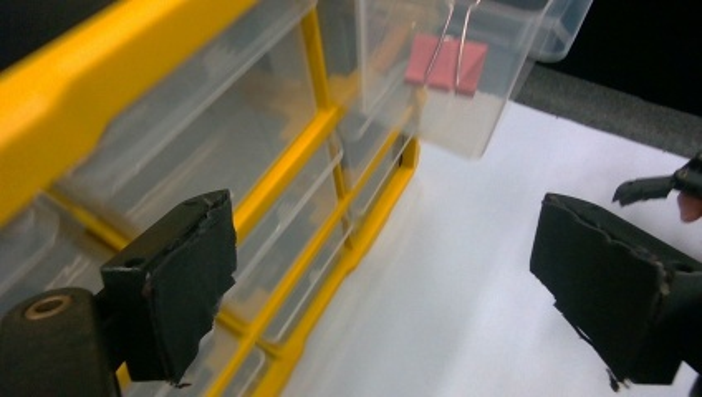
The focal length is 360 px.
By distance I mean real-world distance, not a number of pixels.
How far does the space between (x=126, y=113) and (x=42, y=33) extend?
0.027 metres

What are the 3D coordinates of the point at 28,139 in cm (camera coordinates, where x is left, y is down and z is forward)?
(7.1, -1.3, 7.8)

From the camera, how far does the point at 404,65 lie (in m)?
0.161

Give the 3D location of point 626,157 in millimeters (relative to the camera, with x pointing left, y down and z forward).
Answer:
(-335, -50, 433)

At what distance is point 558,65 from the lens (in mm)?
1192

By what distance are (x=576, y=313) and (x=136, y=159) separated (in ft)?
0.395

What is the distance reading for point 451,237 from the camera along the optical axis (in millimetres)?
396

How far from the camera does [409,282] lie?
0.373 m

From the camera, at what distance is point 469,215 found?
1.340 ft

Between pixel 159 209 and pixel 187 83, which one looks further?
pixel 159 209

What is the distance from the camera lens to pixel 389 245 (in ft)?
1.298

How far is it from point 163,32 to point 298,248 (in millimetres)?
178

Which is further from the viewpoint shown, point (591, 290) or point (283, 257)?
point (283, 257)

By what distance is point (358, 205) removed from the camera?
30.6 centimetres

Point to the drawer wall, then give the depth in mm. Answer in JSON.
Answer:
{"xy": [459, 118], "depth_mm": 167}

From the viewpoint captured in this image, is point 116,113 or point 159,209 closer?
point 116,113

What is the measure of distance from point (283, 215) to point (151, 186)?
0.264 feet

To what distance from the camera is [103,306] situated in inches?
2.48
